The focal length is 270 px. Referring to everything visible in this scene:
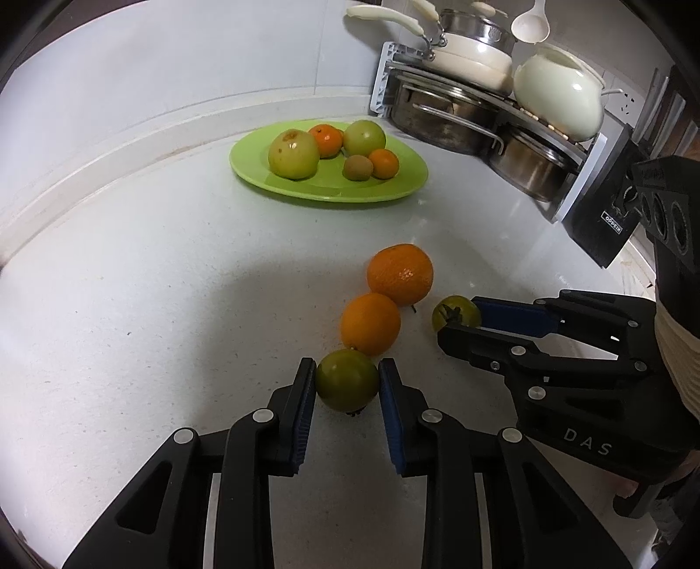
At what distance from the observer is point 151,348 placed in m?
0.13

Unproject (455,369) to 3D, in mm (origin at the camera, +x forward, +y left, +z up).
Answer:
(149, -65, -44)

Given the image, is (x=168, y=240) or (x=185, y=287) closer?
(x=185, y=287)

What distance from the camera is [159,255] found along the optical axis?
16.7 centimetres

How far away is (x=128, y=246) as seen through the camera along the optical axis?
16.8 centimetres

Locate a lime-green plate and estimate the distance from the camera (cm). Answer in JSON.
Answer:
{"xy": [394, 193], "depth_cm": 22.0}

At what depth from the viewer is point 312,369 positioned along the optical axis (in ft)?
0.36

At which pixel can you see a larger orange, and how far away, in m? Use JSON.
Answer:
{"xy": [400, 274], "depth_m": 0.147}

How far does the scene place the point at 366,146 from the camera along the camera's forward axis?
0.26m

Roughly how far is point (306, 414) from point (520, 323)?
4.89 inches

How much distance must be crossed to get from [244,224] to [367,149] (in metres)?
0.16

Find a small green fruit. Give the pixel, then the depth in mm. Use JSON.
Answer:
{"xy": [348, 385], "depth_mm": 104}

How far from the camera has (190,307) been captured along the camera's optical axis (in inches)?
5.80

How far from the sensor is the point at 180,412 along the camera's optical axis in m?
0.11

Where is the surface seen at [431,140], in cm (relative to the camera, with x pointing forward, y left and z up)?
(38.2, -14.0, 26.3)

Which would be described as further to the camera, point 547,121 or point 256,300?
point 547,121

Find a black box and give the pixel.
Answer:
(608,223)

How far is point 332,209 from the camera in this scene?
22.4cm

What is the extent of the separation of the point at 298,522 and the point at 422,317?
139 millimetres

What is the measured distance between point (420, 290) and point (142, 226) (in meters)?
0.24

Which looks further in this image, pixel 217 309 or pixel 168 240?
pixel 168 240
